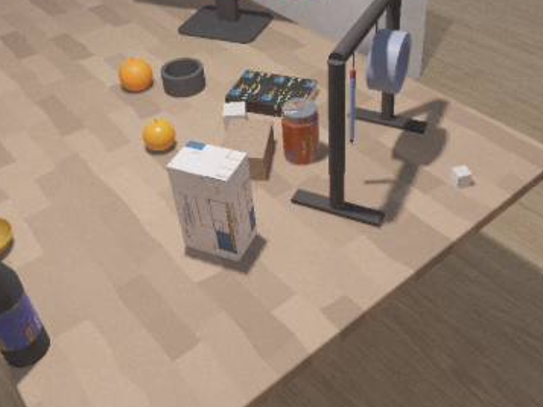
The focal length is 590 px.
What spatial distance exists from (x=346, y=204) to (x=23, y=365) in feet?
1.76

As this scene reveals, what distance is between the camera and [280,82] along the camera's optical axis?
1.27 m

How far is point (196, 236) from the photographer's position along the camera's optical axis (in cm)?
94.6

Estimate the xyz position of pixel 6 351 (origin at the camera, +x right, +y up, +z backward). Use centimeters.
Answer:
(-34.6, -19.2, -81.2)

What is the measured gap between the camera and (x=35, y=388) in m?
0.81

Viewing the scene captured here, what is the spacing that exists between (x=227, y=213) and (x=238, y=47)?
2.329 ft

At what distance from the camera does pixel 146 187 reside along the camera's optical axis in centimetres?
109.1

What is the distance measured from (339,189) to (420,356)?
2.551ft

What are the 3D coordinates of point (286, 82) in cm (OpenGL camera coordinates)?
(3.3, 26.4, -126.7)

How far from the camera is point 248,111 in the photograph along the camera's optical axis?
1.24 metres

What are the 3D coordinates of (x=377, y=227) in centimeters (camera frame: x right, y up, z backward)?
(17.6, -3.8, -97.2)

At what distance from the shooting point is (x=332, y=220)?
0.99 metres

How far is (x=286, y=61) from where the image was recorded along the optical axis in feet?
4.57

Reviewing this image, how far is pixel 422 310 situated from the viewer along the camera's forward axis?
5.438ft

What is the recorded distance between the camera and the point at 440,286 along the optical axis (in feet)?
5.62
